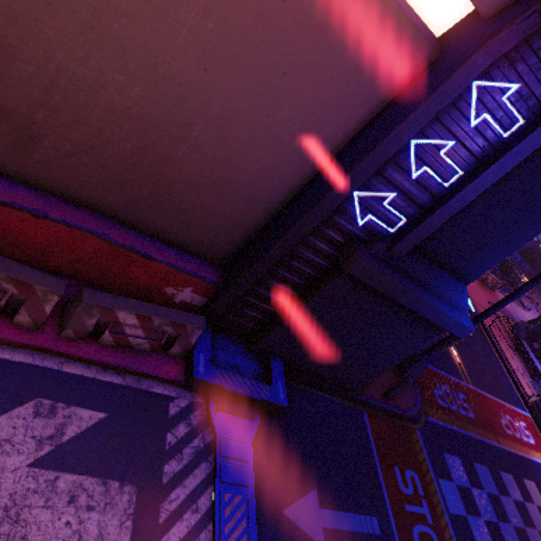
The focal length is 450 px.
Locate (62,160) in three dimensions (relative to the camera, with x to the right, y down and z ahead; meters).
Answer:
(-3.49, -1.92, 7.89)

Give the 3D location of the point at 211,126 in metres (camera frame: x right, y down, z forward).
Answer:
(-0.99, -2.55, 7.78)

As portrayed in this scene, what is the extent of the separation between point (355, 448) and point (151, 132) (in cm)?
918

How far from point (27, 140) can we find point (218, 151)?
304cm

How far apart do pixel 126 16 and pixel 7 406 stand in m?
5.98

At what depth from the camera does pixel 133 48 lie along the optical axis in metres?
6.63

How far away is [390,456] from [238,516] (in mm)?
5730

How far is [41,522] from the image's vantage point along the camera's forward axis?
6.76m

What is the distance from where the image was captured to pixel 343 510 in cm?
1035

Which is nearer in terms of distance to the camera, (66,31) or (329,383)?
(66,31)

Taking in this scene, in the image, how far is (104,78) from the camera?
692cm

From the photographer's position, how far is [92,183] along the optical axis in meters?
8.36

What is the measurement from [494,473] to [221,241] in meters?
13.6

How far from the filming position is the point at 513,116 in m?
7.52

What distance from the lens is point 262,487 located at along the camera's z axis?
30.7 feet

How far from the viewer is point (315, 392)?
1221cm

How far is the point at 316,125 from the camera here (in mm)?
7953

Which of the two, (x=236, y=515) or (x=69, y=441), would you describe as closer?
(x=69, y=441)

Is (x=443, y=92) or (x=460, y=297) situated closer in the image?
(x=443, y=92)

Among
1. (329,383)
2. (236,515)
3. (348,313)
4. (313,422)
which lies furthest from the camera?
(329,383)

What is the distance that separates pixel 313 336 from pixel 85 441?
5.24 metres

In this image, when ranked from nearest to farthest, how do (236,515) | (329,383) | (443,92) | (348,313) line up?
(443,92) < (236,515) < (348,313) < (329,383)

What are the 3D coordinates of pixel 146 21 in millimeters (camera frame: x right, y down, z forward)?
(-1760, -3609, 6371)
